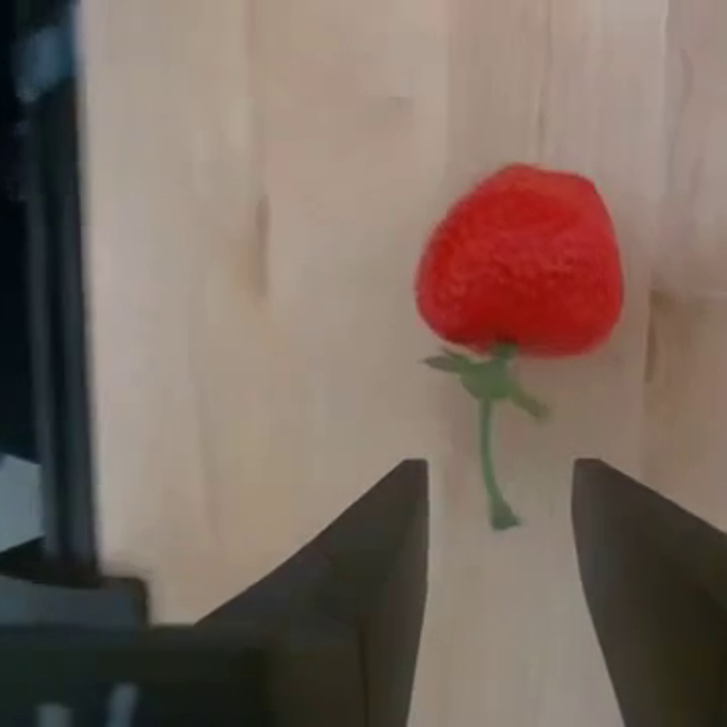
If a horizontal line swept down the image from its top edge, which would it touch first, the thin green stem at <487, 439> or the red strawberry at <522, 263>?
1: the thin green stem
2: the red strawberry
Answer: 2
If the robot was trying to centre the red strawberry at <522, 263>, did its aim overshoot to the left?
1: yes
2: no
Answer: 1
